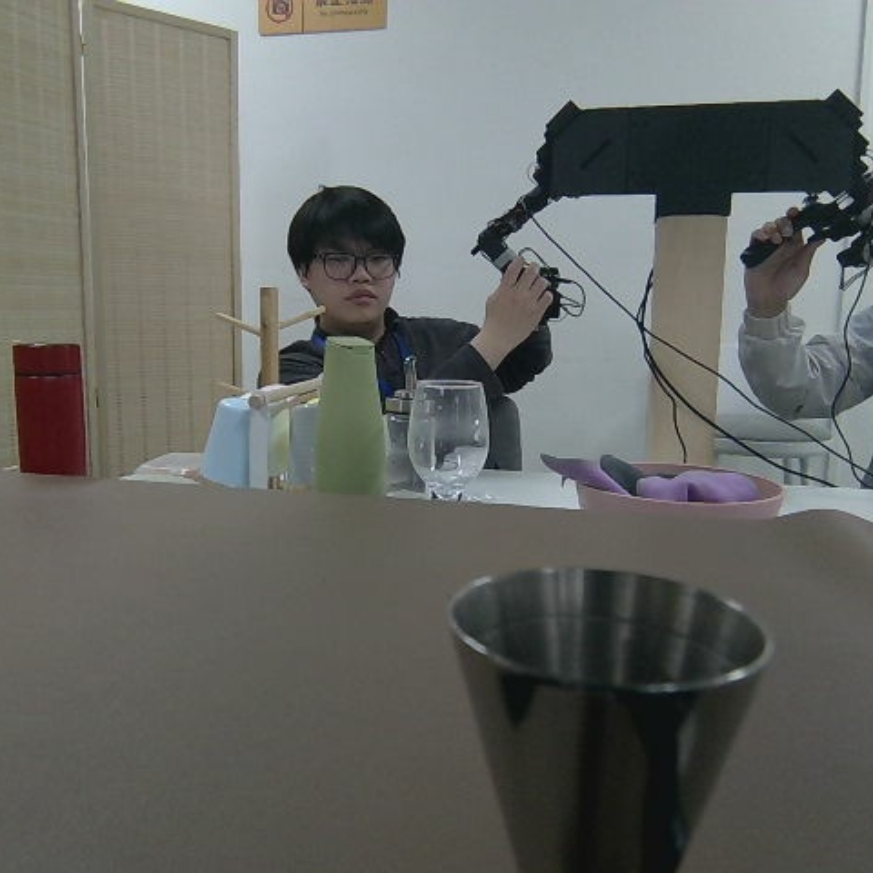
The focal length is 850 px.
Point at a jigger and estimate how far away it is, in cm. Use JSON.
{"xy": [602, 710], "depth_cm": 10.8}
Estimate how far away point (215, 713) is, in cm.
34.3
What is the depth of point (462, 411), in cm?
77.6
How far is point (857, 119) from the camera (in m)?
1.118
